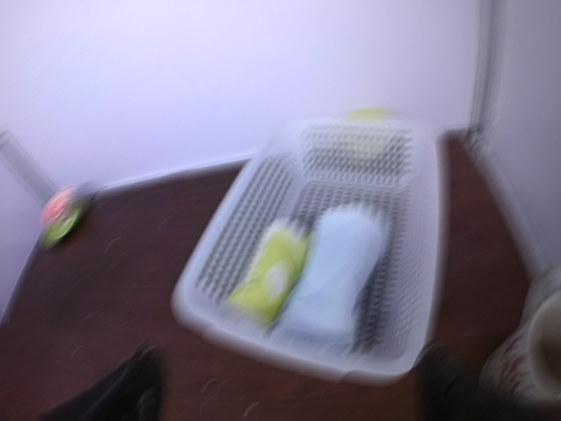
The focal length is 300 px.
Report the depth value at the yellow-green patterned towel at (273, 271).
roughly 13.7 inches

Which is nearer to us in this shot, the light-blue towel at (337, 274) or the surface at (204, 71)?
the light-blue towel at (337, 274)

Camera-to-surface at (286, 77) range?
roughly 19.5 inches

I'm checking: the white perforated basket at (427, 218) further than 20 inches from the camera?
no

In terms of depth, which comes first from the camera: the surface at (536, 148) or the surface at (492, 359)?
the surface at (492, 359)

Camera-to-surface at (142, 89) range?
roughly 20.3 inches

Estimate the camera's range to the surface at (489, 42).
roughly 15.1 inches

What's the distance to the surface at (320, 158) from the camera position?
roughly 19.8 inches

